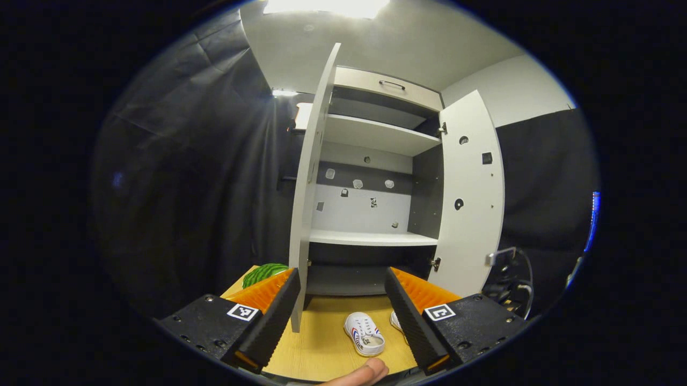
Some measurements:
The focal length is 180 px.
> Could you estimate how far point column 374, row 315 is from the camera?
48.9 cm
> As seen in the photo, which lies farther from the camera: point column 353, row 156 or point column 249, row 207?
Point column 249, row 207
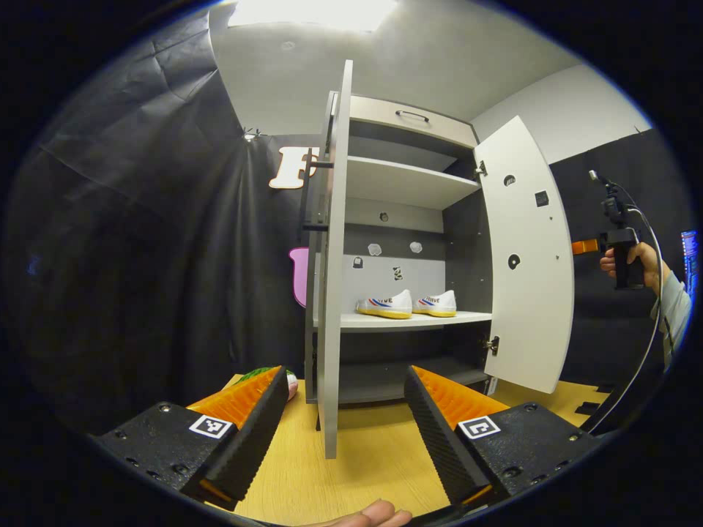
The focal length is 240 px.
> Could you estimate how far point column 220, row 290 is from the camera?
88.7 cm
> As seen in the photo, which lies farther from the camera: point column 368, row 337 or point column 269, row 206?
Point column 269, row 206
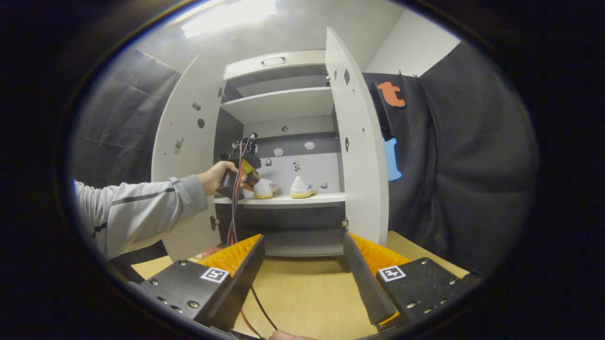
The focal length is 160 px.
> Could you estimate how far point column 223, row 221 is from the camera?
60.5 cm
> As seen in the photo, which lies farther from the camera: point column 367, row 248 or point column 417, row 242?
Point column 417, row 242
